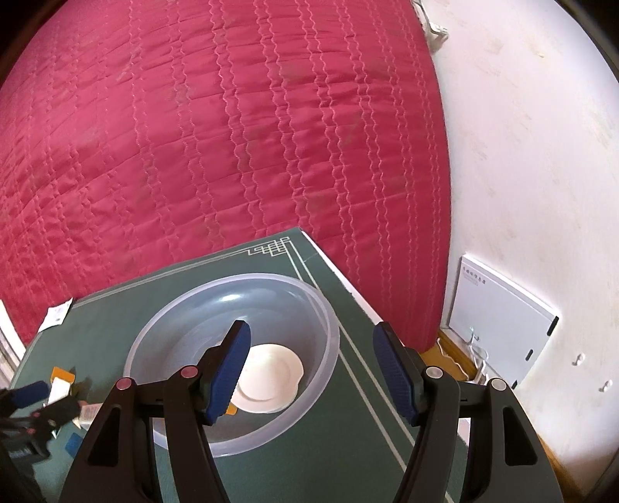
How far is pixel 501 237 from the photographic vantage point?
50.7 cm

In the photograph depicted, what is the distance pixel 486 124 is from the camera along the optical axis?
410mm

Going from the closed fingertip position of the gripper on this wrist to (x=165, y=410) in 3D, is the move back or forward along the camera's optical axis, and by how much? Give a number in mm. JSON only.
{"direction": "back", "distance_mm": 78}

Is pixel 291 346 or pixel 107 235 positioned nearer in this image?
pixel 291 346

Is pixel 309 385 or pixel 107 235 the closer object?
pixel 309 385

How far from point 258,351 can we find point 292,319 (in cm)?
6.9

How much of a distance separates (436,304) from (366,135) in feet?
2.11

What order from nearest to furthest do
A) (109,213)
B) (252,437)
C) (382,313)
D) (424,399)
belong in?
(424,399)
(252,437)
(109,213)
(382,313)

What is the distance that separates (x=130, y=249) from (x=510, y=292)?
3.214 ft

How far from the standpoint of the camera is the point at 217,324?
26.4 centimetres

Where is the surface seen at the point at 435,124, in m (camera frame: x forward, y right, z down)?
(0.517, 0.350, -0.384)

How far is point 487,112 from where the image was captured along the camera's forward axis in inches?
15.39

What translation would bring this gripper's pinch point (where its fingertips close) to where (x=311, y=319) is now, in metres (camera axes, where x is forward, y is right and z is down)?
(0.105, 0.000, 0.021)

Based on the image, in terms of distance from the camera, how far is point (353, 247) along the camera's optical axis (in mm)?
580

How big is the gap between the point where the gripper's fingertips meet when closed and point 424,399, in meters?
0.08

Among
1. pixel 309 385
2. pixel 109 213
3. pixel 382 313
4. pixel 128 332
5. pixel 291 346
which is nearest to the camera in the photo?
pixel 309 385

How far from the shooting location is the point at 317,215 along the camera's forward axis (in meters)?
0.53

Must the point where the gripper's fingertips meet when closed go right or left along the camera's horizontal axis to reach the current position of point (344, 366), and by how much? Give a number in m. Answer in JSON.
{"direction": "right", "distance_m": 0.029}

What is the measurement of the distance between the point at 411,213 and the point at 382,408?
552 millimetres

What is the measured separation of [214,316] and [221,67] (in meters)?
0.48

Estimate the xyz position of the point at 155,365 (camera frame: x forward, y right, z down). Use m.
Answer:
(0.203, -0.169, 0.113)

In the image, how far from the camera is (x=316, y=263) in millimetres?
361

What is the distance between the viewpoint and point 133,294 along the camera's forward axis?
1.226ft

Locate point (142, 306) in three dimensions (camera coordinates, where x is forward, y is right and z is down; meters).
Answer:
(0.331, -0.289, 0.076)

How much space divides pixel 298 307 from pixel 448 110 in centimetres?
68.6

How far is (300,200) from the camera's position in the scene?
1.665 ft

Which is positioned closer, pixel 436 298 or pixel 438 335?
pixel 436 298
